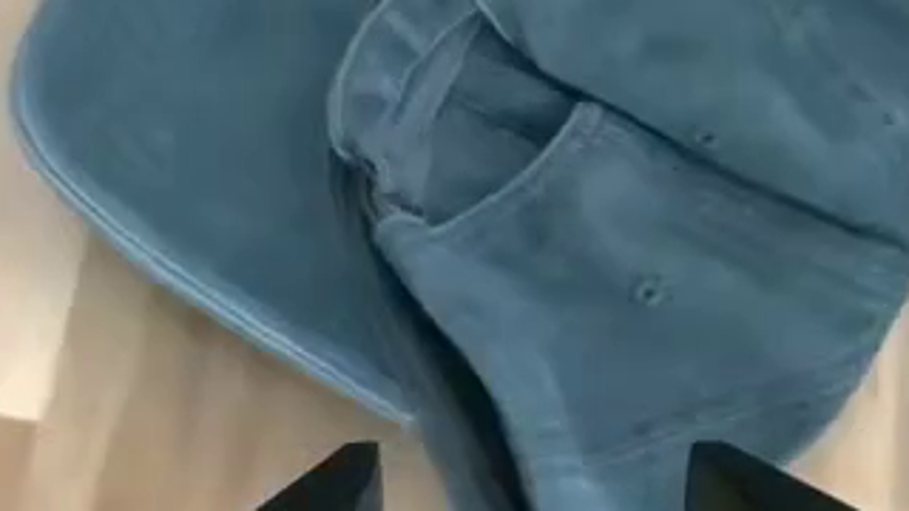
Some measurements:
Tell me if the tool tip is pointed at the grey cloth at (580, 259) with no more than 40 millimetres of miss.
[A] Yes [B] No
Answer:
A
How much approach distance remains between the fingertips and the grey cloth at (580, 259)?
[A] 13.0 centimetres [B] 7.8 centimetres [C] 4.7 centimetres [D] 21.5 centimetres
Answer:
A
